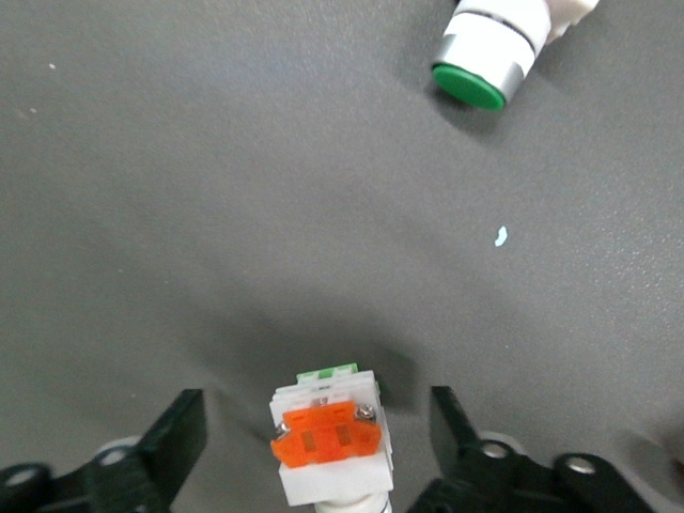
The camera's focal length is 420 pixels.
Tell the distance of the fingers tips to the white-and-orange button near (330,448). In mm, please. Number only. 31
